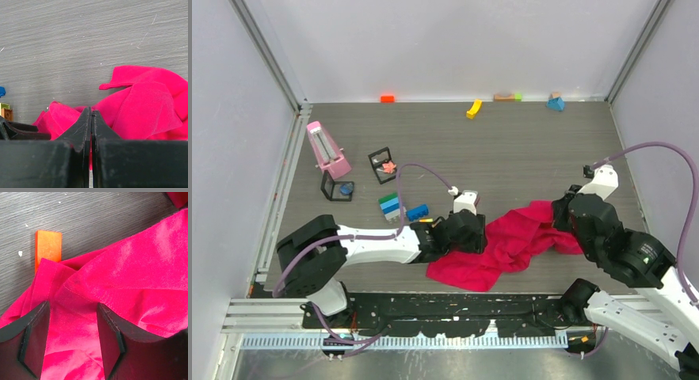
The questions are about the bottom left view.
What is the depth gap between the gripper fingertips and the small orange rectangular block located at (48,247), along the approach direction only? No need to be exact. 6 centimeters
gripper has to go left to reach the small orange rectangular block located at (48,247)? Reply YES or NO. YES
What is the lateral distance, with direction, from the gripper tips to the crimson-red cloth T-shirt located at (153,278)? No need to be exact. Right 6 centimeters
